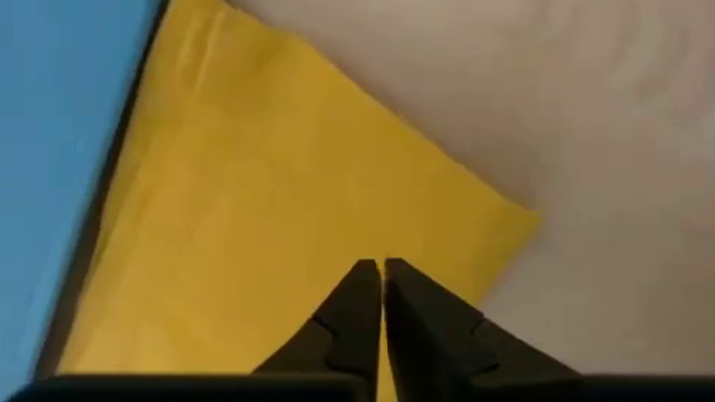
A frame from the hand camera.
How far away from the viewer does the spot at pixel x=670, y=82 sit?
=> roughly 0.117 m
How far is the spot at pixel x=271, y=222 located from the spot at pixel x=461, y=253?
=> roughly 0.060 m
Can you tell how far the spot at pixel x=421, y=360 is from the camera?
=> roughly 0.074 m
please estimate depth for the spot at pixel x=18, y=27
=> roughly 0.161 m
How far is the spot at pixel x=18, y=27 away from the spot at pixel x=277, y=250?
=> roughly 0.124 m
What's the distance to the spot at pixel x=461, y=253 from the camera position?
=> roughly 0.139 m
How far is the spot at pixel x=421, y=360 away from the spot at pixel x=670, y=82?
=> roughly 0.095 m
